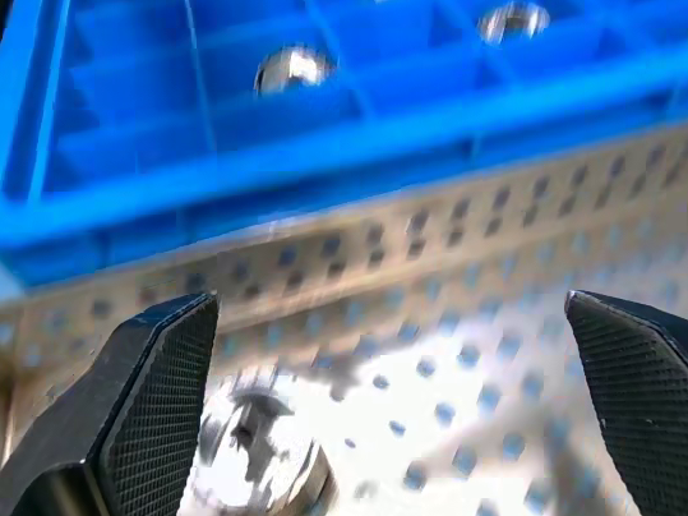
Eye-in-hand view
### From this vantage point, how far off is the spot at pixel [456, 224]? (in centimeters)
16.6 cm.

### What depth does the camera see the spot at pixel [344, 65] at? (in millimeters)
197 mm.

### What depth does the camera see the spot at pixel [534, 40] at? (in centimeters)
19.6 cm.

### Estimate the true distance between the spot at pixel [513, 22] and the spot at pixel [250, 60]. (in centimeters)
11.4 cm.

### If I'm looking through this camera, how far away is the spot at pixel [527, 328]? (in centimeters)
16.2 cm.

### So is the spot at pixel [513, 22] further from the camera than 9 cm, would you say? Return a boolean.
True

